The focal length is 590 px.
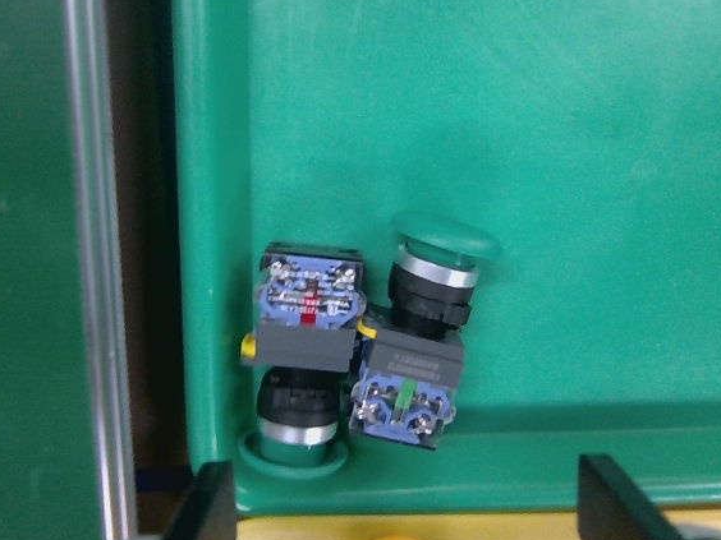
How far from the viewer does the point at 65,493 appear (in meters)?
0.156

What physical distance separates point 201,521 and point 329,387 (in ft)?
0.299

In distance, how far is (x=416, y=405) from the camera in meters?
0.213

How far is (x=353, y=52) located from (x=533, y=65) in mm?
65

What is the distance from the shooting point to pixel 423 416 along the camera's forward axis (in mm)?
214

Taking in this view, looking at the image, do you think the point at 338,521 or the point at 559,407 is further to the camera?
the point at 559,407

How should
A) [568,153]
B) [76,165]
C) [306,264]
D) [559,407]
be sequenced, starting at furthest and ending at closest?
1. [559,407]
2. [568,153]
3. [306,264]
4. [76,165]

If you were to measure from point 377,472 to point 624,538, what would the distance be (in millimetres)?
118

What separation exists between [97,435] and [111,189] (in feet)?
0.209

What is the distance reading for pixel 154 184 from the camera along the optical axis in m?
0.206

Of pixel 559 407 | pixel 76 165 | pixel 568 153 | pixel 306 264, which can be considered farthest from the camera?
pixel 559 407

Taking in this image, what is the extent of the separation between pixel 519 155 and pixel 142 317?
150mm

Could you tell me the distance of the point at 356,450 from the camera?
0.235m

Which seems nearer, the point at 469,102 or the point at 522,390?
the point at 469,102

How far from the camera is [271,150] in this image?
0.212 m

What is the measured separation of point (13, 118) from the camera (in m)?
0.137

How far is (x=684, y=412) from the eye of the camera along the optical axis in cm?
24.8

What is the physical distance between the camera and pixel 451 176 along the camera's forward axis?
0.220 metres

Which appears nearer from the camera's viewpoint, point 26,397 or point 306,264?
point 26,397

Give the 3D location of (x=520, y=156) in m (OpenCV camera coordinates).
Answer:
(0.059, -0.042, 0.220)

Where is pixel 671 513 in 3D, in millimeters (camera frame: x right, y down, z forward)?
(119, 93, 228)

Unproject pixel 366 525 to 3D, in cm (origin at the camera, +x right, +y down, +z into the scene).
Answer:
(0.2, 9.2, 21.6)

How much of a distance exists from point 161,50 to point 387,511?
0.596ft
